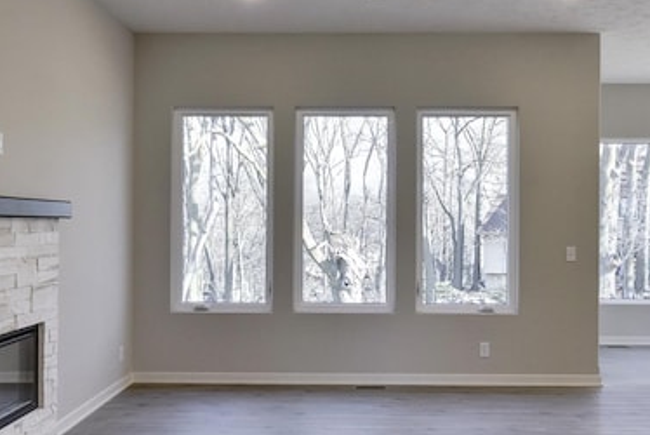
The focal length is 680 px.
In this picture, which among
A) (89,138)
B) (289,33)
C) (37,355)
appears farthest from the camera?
(289,33)

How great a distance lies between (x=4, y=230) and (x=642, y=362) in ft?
18.4

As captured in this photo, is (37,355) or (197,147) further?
(197,147)

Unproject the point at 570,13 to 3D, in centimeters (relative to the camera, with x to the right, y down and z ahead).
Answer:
(180, -149, 487)

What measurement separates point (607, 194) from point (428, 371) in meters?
3.40

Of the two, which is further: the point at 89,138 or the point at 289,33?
the point at 289,33

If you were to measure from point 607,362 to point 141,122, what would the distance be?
4.75 metres

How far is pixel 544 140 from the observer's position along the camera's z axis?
5392 millimetres

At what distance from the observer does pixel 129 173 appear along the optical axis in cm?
550

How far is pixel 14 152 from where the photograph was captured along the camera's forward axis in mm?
3668

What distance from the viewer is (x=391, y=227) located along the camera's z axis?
18.1 ft

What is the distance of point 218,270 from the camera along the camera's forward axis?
18.4 ft

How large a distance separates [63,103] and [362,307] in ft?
8.96

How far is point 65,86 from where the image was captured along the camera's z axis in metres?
4.27

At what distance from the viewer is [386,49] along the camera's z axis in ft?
18.0

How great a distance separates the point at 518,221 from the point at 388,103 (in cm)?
143

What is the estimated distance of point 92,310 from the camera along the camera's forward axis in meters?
4.74

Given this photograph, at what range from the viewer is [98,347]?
4.86 metres

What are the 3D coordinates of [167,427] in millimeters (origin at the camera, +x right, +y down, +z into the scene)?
(-999, 1333, 4340)

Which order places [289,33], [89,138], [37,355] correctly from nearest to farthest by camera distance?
1. [37,355]
2. [89,138]
3. [289,33]

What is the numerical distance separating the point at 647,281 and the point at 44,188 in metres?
6.26

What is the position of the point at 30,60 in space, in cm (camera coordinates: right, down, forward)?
(-165, -88, 383)
